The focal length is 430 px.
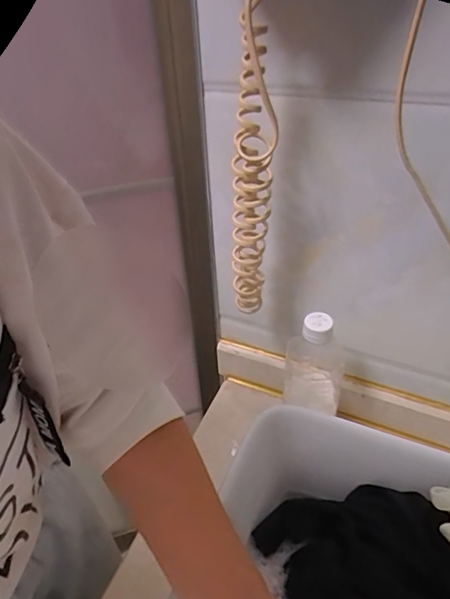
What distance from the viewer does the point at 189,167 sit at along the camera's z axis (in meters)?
0.561

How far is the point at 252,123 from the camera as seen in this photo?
14.67 inches

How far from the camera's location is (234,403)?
638 mm

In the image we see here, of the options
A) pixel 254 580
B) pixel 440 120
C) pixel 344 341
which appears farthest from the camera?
pixel 344 341

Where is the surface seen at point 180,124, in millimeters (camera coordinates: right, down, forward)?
(-56, -217, 532)

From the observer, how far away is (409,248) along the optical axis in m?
0.415

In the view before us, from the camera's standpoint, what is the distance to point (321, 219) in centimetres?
45.1

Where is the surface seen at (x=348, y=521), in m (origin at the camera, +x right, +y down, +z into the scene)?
(0.112, 0.201, 0.401)

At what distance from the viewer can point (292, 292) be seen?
525 millimetres

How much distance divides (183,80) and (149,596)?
55.4 cm

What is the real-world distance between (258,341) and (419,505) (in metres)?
0.276

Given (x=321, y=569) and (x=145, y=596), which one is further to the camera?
(x=145, y=596)

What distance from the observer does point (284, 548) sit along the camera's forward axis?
0.424 meters

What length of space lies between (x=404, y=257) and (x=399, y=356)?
15.5cm

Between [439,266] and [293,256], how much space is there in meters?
0.151

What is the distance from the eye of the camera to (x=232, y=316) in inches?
23.98

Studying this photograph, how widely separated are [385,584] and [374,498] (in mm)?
69

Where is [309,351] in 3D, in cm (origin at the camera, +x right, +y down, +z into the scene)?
(10.7, 6.5, 55.7)

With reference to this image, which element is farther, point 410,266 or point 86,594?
point 86,594

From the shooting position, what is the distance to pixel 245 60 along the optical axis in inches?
13.20

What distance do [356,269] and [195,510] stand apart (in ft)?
0.982

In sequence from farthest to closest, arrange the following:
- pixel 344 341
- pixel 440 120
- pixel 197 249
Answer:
pixel 197 249 → pixel 344 341 → pixel 440 120

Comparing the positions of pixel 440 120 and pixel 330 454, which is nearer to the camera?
pixel 440 120
